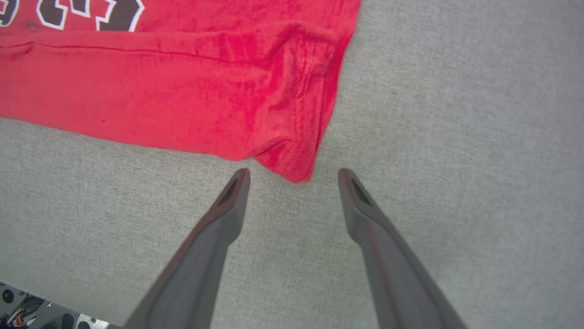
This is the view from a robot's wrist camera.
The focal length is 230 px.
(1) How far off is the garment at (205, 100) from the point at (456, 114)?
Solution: Approximately 17.2 centimeters.
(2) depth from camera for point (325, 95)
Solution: Maybe 14.6 centimeters.
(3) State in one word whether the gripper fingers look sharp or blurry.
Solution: Blurry
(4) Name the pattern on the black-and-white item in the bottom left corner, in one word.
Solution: Spots
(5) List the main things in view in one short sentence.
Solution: A red cloth with dark, white-edged markings lies on a grey surface, with two dark gripper fingers in front and a black-and-white spotted item in the corner.
